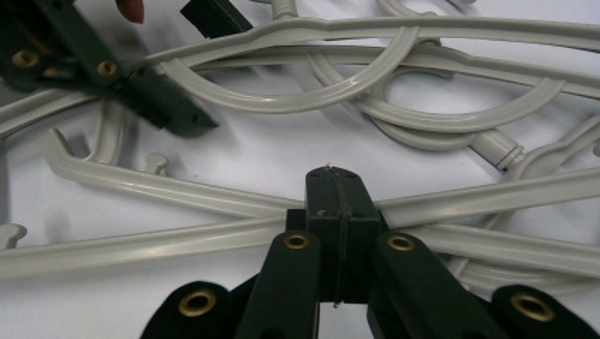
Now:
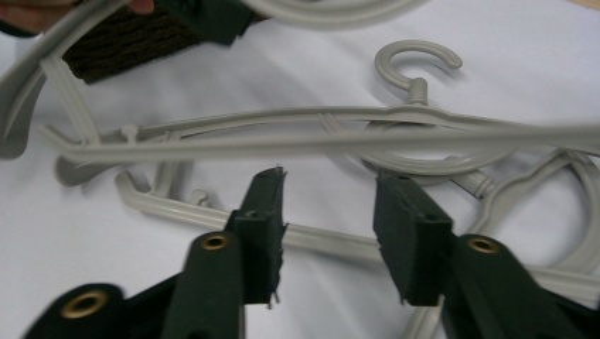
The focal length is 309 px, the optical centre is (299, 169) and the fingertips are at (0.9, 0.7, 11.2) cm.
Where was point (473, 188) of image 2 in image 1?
[495, 158]
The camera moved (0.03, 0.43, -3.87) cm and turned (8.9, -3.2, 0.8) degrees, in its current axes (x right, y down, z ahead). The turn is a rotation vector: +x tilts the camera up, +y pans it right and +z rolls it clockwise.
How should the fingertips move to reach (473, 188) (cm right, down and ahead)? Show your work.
Same point in image 1: (495, 158)
Lens distortion: small
With the camera's turn undone = (495, 158) rotated by (-8.9, 3.2, -0.8) degrees = (522, 204)
Parallax in x = 522 − 473 = 49 px
Pixels from centre = 522 − 299 = 223 px
Depth = (focal length × move right − pixels from centre × move ahead) ÷ parallax = (309 × 0.03 − 223 × (-3.87)) ÷ 49 = (9.27 − (-863.01)) ÷ 49 = 872.28 ÷ 49 = 17.8 cm
Right of the camera = (x − centre x) × depth ÷ focal length = (473 − 299) × 17.8 ÷ 309 = 10.0 cm
Down from the camera = (y − centre y) × depth ÷ focal length = (188 − 169) × 17.8 ÷ 309 = 1.1 cm
Offset = (right, down, depth) − fingertips = (10.0, 1.1, 17.8) − (0.9, 0.7, 11.2) = (9.1, 0.4, 6.6) cm
Would closing now pinch that exact spot? no
